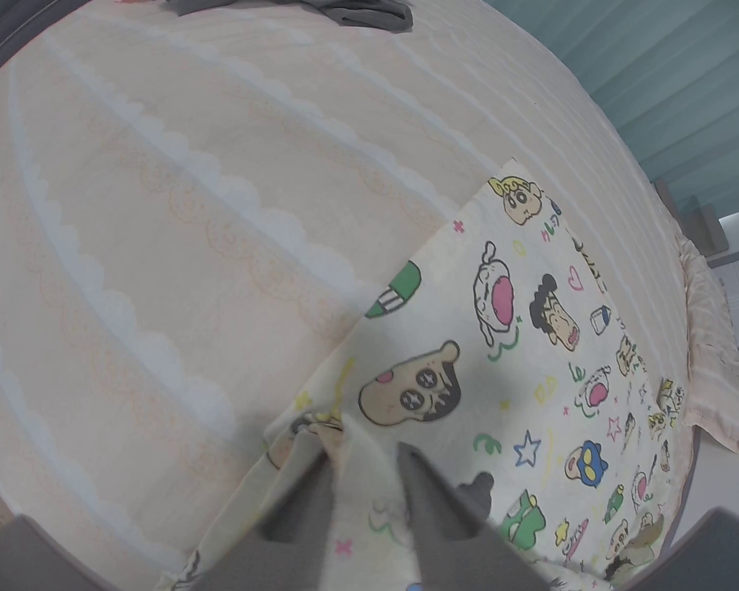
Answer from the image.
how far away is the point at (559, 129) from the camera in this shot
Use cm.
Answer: 27.3
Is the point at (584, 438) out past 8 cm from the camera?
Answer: Yes.
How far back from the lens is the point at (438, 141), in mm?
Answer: 165
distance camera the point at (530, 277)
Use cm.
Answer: 15.3
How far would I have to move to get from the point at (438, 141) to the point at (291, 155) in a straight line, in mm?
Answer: 106
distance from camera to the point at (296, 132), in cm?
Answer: 13.1
